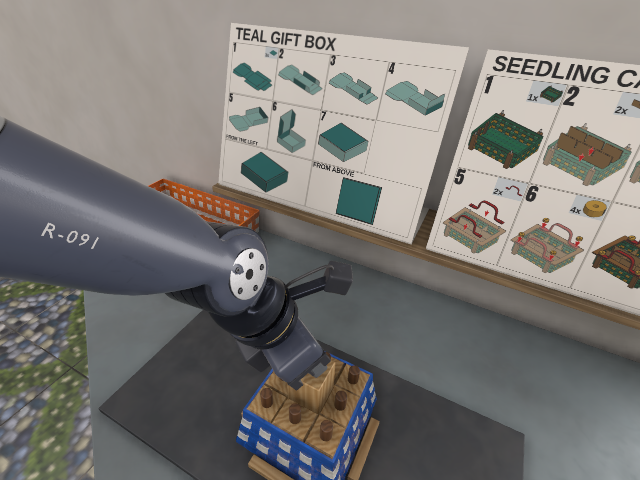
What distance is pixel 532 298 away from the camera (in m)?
0.694

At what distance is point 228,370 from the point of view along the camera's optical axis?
0.595 meters

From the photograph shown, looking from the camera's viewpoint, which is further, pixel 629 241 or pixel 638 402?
pixel 638 402

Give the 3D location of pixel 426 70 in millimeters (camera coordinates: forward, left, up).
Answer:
(514, -159, 253)

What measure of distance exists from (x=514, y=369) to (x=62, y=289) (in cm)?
201.8

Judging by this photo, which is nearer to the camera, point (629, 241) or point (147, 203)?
point (147, 203)

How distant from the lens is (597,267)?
0.483 metres

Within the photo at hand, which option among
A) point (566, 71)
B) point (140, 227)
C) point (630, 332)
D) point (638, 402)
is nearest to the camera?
point (140, 227)

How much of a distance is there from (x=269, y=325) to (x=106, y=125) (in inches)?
40.89

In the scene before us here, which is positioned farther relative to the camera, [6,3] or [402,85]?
[6,3]

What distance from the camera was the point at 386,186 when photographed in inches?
22.92

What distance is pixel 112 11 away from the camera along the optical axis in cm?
80.8

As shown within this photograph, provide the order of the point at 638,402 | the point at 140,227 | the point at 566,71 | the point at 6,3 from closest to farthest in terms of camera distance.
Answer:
the point at 140,227
the point at 566,71
the point at 638,402
the point at 6,3

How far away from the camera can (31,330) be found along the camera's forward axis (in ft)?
5.093

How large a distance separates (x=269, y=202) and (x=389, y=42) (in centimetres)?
34.7

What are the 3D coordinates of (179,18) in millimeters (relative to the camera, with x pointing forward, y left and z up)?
(735, 300, 473)

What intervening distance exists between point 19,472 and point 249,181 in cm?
127.1

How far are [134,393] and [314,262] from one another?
1.492 feet

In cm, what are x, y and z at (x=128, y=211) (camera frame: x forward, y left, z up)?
(18.1, 10.1, 1.5)

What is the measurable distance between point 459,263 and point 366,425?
29.3cm

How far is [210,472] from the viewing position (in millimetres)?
471

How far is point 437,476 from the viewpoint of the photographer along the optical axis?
1.568 ft

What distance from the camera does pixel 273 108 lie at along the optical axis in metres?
0.636
